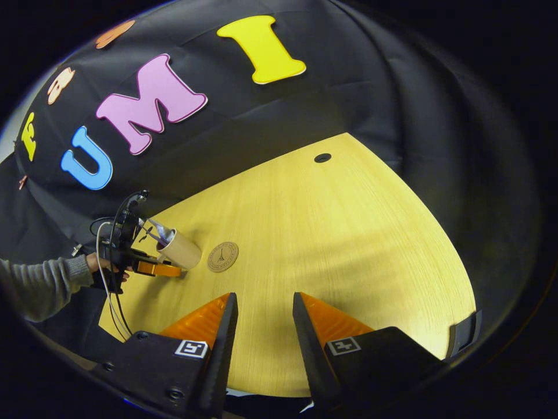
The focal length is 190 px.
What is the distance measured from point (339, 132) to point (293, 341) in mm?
651

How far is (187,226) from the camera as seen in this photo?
582 millimetres

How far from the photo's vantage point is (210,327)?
0.087 metres

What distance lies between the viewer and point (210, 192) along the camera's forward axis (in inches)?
27.26

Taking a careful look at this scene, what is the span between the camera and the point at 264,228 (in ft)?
1.321

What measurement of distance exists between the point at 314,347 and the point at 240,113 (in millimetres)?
607

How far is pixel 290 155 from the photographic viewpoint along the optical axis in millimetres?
612

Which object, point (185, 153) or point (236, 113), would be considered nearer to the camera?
point (236, 113)

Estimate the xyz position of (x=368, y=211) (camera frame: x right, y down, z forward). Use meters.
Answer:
(0.159, 0.003, 0.306)

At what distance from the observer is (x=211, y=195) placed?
0.667 m

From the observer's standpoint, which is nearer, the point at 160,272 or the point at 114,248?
the point at 114,248

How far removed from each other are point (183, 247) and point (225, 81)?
1.723 ft

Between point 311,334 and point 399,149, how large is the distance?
654 mm

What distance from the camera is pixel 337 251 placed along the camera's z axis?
28.0 centimetres

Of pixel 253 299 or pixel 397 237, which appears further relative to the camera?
pixel 253 299

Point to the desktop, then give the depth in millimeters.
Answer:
(353, 232), 291 millimeters

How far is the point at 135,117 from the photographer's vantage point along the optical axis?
409mm

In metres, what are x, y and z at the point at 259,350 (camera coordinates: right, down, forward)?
(-0.021, 0.230, 0.197)

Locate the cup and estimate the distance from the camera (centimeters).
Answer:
(181, 251), 38.2 centimeters
